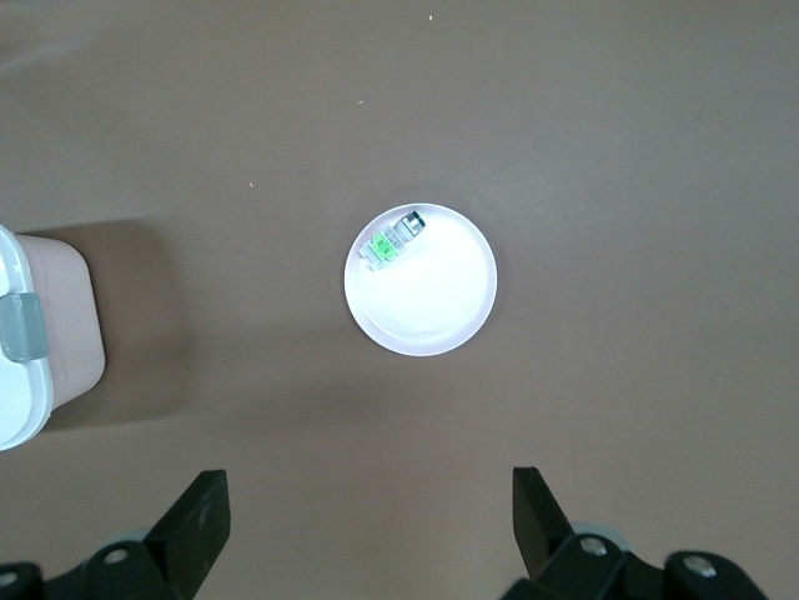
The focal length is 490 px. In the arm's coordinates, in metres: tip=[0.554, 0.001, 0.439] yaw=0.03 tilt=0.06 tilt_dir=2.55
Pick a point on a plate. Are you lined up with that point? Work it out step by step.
Plate: at (422, 305)
Going straight down, the gripper lands at: (406, 320)
Offset right in the picture ≈ 0.020 m
Offset up in the picture ≈ 0.018 m
Picture right, in the arm's axes = (cos(yaw), sin(yaw)) = (cos(0.03), sin(0.03)) = (1.000, 0.030)
Picture up, in the arm's axes = (-sin(yaw), cos(yaw)) = (-0.030, 1.000)
Move = offset right × picture right + offset up × picture up = 0.020 × (1.000, 0.030) + 0.018 × (-0.030, 1.000) = (0.019, 0.019) m
Target = tip + move = (0.554, 0.001) + (0.019, 0.019) = (0.573, 0.020) m
Length of the move = √(0.019² + 0.019²) = 0.027 m
Lined up (within 0.02 m)? 0.027 ≥ 0.02, so no
